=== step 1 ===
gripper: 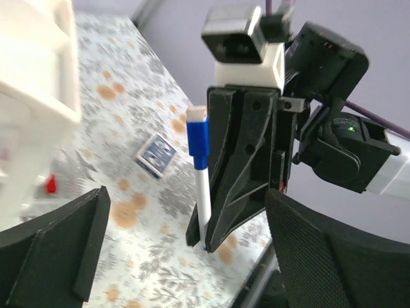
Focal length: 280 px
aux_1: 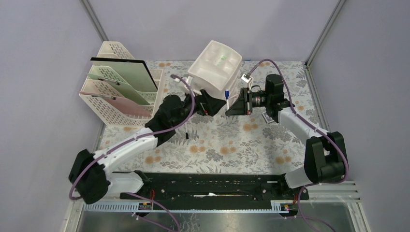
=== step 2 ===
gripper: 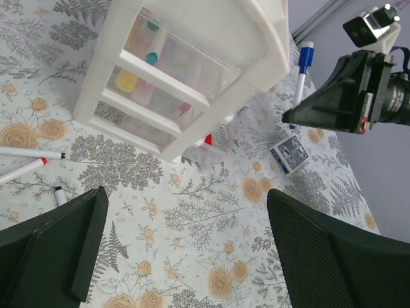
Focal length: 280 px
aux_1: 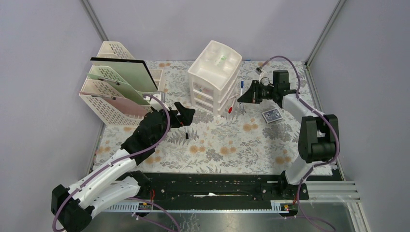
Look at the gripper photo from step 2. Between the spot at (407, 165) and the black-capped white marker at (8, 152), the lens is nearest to the black-capped white marker at (8, 152).
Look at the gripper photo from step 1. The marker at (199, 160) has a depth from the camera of 17.4 cm.
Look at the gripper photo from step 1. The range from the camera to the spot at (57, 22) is 25.0 cm.
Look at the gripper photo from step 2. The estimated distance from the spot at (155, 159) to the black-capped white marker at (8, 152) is 18.7 cm.
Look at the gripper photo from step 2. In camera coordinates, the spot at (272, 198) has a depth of 14.3 cm.
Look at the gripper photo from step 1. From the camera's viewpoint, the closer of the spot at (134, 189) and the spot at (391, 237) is the spot at (134, 189).
